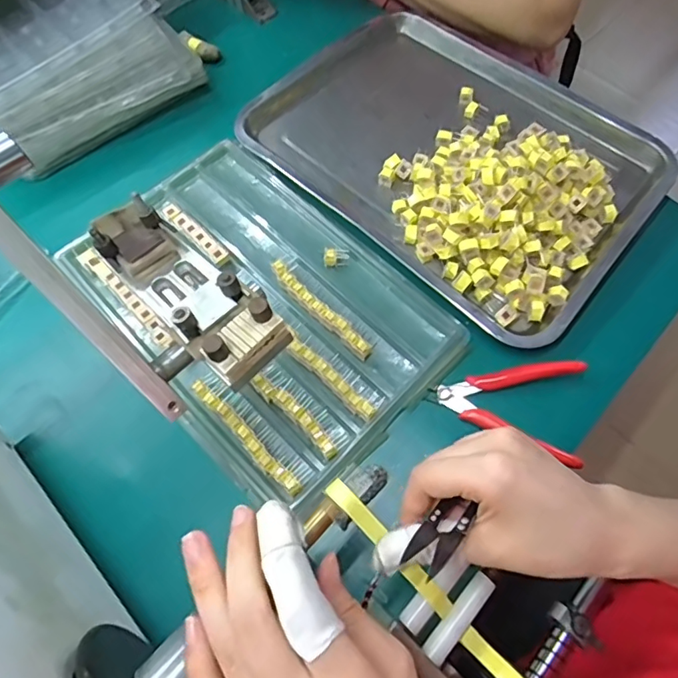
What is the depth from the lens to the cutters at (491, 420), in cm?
41.6
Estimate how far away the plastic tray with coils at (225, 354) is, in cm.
45.1
